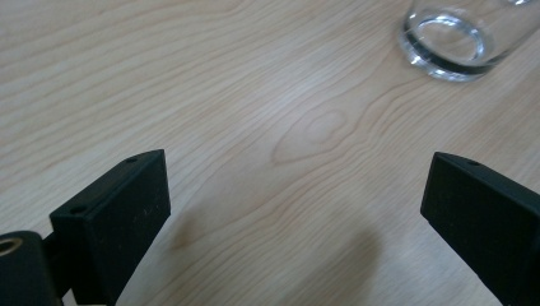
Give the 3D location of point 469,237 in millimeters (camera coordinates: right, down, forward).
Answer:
(54, 23, 74)

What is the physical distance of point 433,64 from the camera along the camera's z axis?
0.494 feet

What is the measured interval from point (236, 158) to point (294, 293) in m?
0.058

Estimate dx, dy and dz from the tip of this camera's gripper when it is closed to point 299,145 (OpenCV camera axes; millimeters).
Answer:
(4, -10, 15)

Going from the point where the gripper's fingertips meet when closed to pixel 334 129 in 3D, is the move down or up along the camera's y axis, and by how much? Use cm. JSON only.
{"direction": "up", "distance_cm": 1.8}

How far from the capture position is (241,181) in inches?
4.60

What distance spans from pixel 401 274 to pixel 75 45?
188 mm

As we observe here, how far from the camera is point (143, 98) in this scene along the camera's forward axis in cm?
13.2

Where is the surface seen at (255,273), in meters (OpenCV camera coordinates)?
(-0.005, 0.044, 0.101)

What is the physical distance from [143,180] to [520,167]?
16.6 cm

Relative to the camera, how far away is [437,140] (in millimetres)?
135

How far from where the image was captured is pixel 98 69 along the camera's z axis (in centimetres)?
13.7

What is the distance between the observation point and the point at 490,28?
0.174 meters

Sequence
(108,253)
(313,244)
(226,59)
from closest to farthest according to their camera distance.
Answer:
(108,253)
(313,244)
(226,59)

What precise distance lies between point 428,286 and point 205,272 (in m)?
0.084

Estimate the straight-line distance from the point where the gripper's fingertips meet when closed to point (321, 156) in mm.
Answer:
20

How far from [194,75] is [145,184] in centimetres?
8.0

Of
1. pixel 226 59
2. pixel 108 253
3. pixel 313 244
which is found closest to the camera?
pixel 108 253

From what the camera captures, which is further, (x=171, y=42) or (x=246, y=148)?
(x=171, y=42)

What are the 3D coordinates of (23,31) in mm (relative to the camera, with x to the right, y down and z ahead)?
(-130, -64, 145)

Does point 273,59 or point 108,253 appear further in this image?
point 273,59

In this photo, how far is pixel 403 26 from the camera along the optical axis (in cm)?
16.8

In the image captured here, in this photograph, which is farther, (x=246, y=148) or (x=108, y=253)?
(x=246, y=148)

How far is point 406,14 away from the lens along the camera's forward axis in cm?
17.0

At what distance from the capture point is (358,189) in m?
0.120

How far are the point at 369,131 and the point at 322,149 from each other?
0.088 ft

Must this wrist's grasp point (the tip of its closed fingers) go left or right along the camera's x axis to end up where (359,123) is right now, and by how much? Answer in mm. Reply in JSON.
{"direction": "right", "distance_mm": 34}
